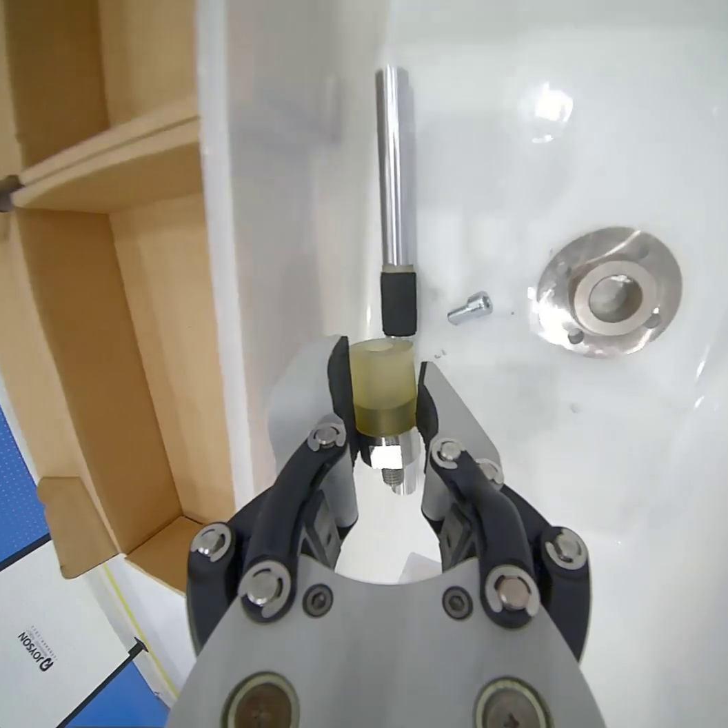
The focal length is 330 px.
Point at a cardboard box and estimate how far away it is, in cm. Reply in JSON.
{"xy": [80, 311], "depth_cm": 25.6}
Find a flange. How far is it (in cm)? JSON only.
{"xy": [609, 293], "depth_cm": 14.5}
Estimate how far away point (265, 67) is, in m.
0.122
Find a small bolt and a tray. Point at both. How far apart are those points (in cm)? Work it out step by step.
Small bolt: pixel (470, 307), depth ≈ 17.2 cm
Tray: pixel (645, 551), depth ≈ 16.9 cm
Difference across the image ≈ 16.2 cm
Depth difference = 17.2 - 16.9 = 0.3 cm
Total distance = √(difference across the image² + depth difference²) = √(16.2² + 0.3²) = 16.2 cm
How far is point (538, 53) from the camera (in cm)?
12.9
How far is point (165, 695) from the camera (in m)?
2.665
